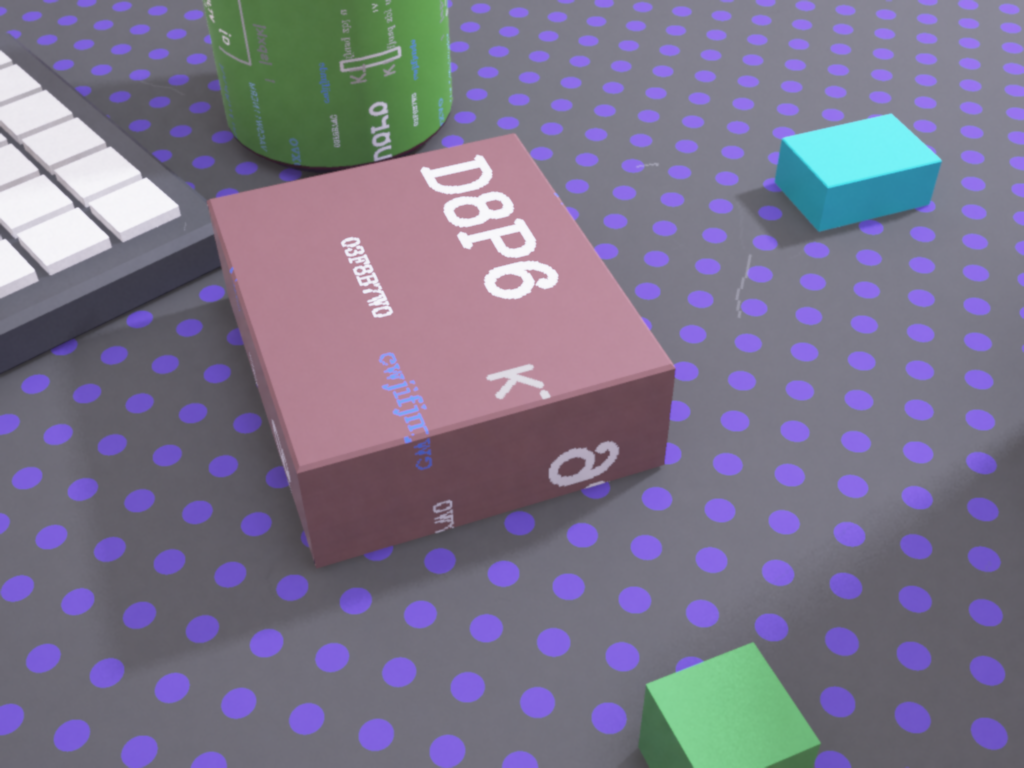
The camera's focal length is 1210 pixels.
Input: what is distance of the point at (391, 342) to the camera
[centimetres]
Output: The depth is 24.5 cm.
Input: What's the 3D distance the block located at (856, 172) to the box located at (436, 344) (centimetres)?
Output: Estimated: 13.3 cm.
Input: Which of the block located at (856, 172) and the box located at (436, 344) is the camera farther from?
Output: It would be the block.
